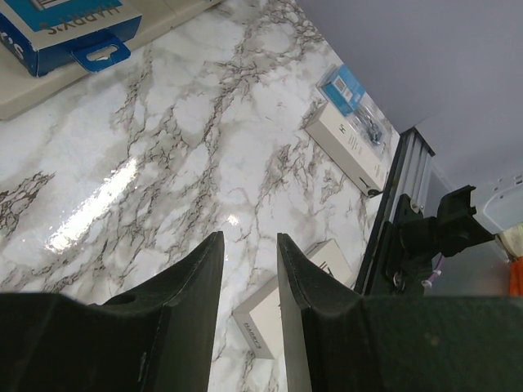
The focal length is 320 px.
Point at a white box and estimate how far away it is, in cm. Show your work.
Location: (340, 140)
Opposite edges: (316, 113), (383, 188)
Apparent span = sqrt((383 - 316)**2 + (188 - 113)**2) = 101 px
Actual span ~ 17.0 cm
Distance from the camera = focal length * actual span / apparent span = 320 * 17.0 / 101 = 53.9 cm
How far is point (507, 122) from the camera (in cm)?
66.9
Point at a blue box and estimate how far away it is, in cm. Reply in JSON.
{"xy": [340, 86], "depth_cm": 57.8}
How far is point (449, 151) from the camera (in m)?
0.760
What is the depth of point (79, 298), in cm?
26.4
